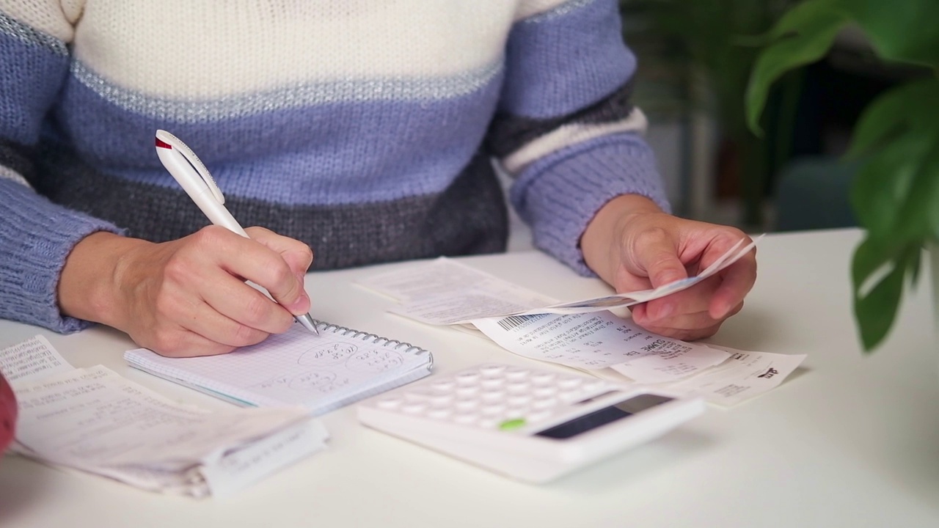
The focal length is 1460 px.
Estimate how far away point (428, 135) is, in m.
0.932
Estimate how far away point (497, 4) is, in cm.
91.9
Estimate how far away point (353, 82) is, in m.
0.885
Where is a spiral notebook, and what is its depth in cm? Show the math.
Location: (296, 367)
Opposite edges: (133, 364), (431, 364)
Size in the image = 431 - 133 = 298 px
Physical size ≈ 14.1 cm
Depth = focal length × physical size / size in the image = 1460 × 14.1 / 298 = 69.1 cm
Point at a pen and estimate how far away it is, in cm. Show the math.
Location: (204, 191)
Opposite edges: (157, 132), (317, 334)
Size in the image = √((317 - 157)² + (334 - 132)²) = 258 px
Physical size ≈ 13.1 cm
Depth = focal length × physical size / size in the image = 1460 × 13.1 / 258 = 74.1 cm
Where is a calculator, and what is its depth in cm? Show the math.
Location: (526, 417)
Opposite edges: (357, 411), (700, 411)
Size in the image = 700 - 357 = 343 px
Physical size ≈ 14.5 cm
Depth = focal length × physical size / size in the image = 1460 × 14.5 / 343 = 61.7 cm
